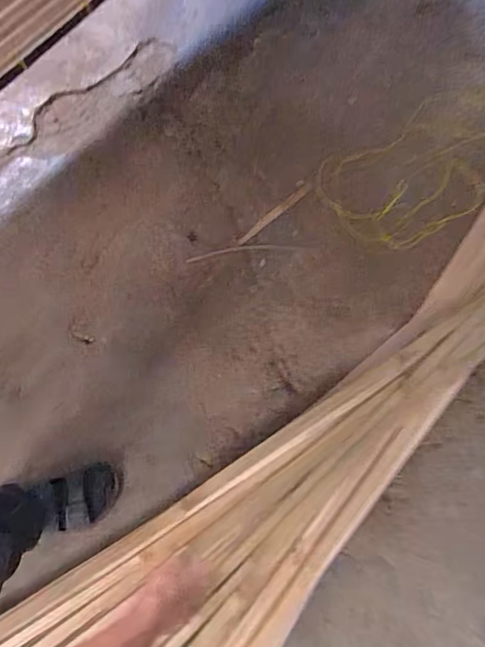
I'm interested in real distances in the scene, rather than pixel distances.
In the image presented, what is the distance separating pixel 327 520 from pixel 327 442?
12.8cm

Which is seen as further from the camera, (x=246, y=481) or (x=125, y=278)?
(x=125, y=278)

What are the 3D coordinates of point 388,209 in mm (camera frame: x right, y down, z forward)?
(327, -255, 1002)

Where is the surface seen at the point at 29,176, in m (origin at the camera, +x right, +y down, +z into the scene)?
(-0.472, -0.326, 0.988)

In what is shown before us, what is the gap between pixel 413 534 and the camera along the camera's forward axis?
83.7 cm

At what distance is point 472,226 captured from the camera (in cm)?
97.0

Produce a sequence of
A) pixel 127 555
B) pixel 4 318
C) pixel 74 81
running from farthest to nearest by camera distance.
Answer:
pixel 74 81, pixel 4 318, pixel 127 555

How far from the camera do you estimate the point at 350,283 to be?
0.960 metres

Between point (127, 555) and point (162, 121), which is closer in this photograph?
point (127, 555)

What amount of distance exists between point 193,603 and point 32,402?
0.559 m

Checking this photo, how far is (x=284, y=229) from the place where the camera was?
983mm

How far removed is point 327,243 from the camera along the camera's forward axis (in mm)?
987

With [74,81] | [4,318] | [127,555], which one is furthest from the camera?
[74,81]

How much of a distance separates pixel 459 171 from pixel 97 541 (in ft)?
3.451

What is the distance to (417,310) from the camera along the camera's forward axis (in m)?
0.926

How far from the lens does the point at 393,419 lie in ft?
2.722

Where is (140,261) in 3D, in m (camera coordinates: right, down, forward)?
(-0.217, -0.132, 0.962)

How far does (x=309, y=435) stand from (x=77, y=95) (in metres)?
0.922

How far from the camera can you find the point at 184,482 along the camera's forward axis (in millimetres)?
852

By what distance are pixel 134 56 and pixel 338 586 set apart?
3.975 feet

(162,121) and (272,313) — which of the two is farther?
(162,121)

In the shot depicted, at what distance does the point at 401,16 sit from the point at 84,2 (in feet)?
2.582

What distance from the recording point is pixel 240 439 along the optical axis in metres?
0.877
